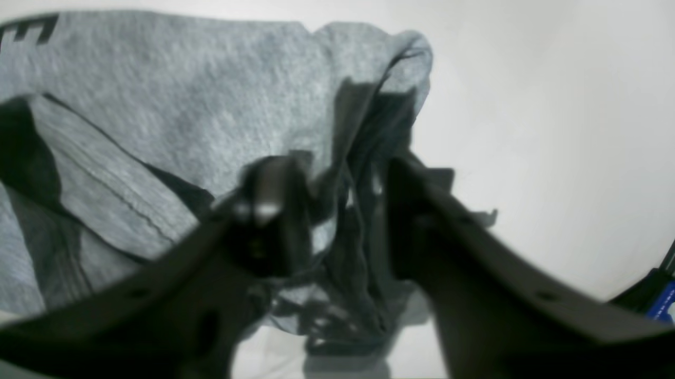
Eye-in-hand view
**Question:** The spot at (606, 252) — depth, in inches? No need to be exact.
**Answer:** Approximately 9 in

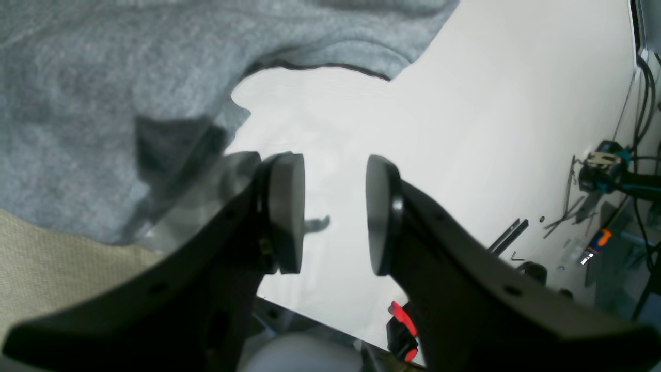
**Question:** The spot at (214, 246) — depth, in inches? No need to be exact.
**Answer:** Approximately 3 in

